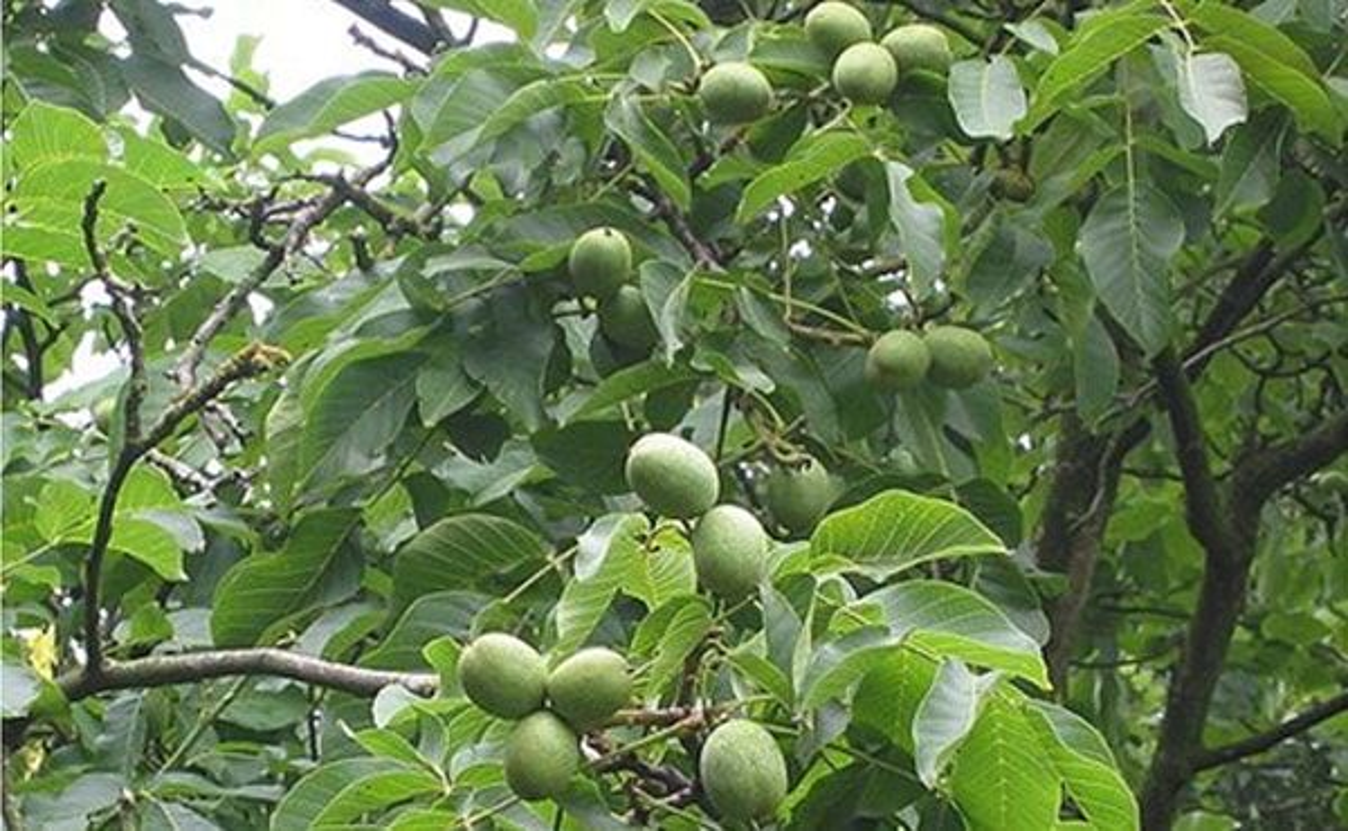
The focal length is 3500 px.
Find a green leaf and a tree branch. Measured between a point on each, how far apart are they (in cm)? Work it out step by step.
Green leaf: pixel (902, 533), depth ≈ 178.5 cm
Tree branch: pixel (241, 665), depth ≈ 205.5 cm
Offset across the image ≈ 38.0 cm
Depth offset = 205.5 − 178.5 = 27.0 cm
Straight-line distance = √(offset across the image² + depth offset²) = √(38.0² + 27.0²) = 46.6 cm
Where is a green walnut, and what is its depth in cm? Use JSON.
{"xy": [742, 771], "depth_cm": 168.8}
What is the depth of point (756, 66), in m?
2.32
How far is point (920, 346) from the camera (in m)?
2.29
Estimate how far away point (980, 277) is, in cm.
234.4
